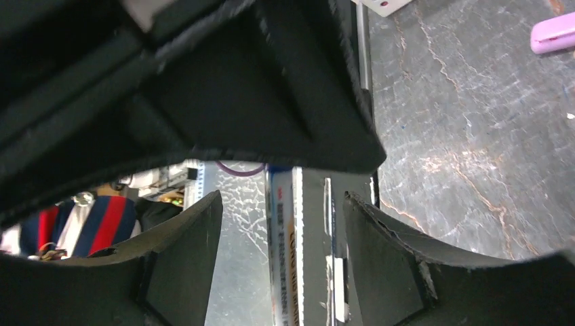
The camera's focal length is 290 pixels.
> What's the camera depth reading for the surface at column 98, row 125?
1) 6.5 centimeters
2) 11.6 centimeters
1
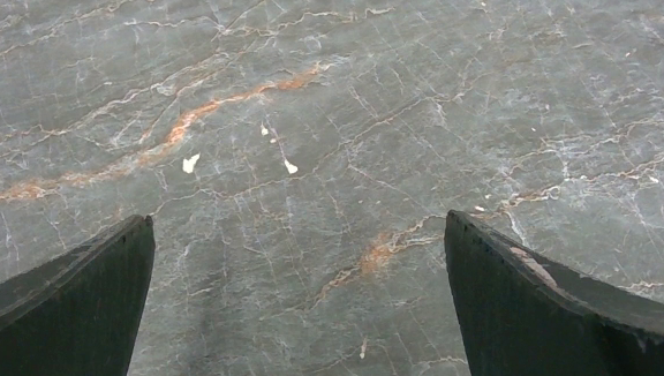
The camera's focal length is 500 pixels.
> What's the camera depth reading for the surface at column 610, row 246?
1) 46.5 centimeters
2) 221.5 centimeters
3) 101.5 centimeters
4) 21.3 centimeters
4
